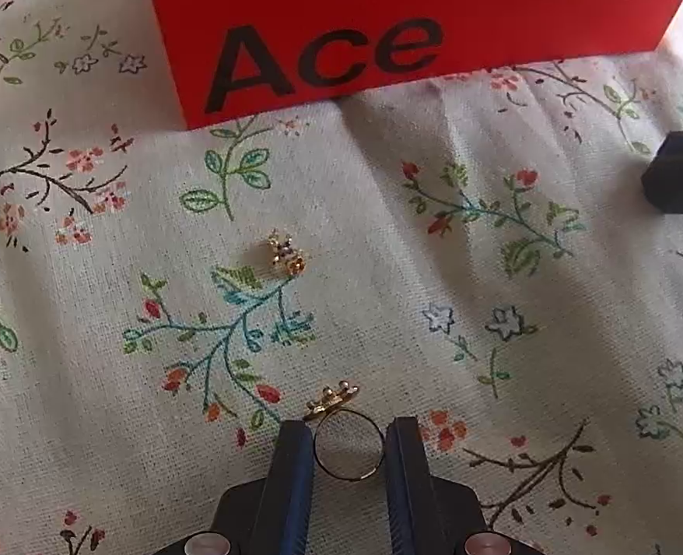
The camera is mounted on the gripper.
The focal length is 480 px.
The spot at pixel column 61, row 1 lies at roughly 7.3 inches from the camera.
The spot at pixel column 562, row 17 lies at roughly 6.4 inches from the camera.
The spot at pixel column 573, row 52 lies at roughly 7.1 inches from the camera.
